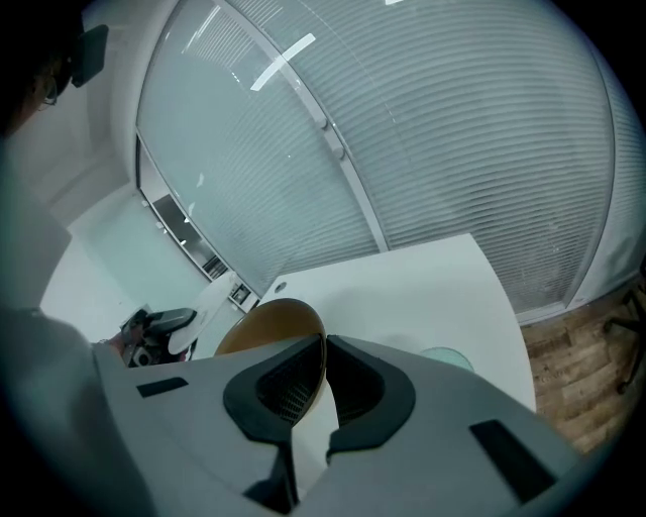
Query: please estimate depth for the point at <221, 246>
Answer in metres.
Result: 0.985
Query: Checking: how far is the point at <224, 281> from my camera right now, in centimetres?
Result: 22.7
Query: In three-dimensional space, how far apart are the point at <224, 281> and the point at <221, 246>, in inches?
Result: 37.7
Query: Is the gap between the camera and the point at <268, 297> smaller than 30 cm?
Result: no
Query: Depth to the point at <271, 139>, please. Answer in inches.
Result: 17.2
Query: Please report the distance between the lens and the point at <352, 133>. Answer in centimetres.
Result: 35.9
